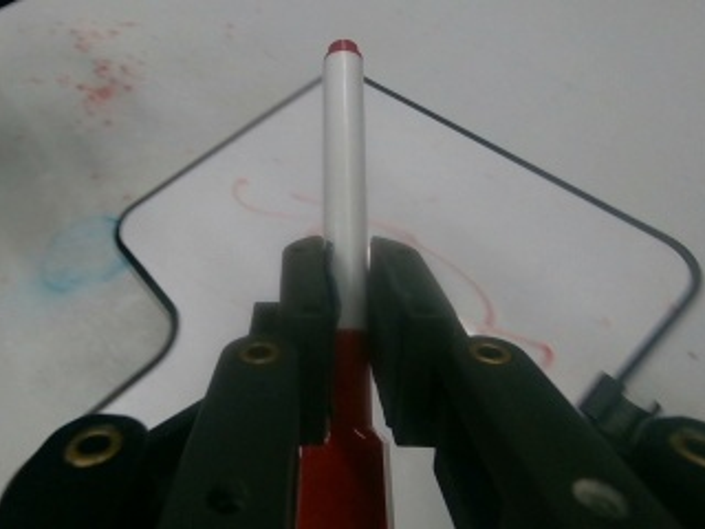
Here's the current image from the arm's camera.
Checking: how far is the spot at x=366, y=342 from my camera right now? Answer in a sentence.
From the viewpoint of this photo, the spot at x=366, y=342 is 9.9 cm away.
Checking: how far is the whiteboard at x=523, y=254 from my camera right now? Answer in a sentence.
From the viewpoint of this photo, the whiteboard at x=523, y=254 is 19.7 cm away.
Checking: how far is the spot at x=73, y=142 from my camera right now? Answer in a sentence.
From the viewpoint of this photo, the spot at x=73, y=142 is 26.6 cm away.
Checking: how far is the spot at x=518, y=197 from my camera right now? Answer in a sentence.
From the viewpoint of this photo, the spot at x=518, y=197 is 21.4 cm away.
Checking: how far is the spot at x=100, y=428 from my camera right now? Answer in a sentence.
From the viewpoint of this photo, the spot at x=100, y=428 is 5.9 cm away.
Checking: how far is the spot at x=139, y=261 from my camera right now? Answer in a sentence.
From the viewpoint of this photo, the spot at x=139, y=261 is 21.0 cm away.
